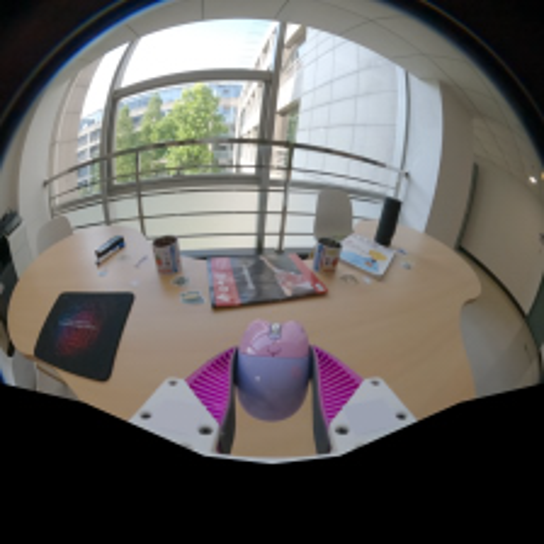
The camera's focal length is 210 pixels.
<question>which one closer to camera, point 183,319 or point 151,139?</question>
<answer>Point 183,319.</answer>
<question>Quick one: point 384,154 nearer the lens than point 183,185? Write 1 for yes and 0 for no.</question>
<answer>0</answer>
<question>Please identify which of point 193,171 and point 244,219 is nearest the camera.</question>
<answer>Point 193,171.</answer>
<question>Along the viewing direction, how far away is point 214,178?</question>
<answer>Approximately 1.66 m.</answer>
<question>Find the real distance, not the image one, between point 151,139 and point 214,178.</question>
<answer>Approximately 0.69 m.</answer>
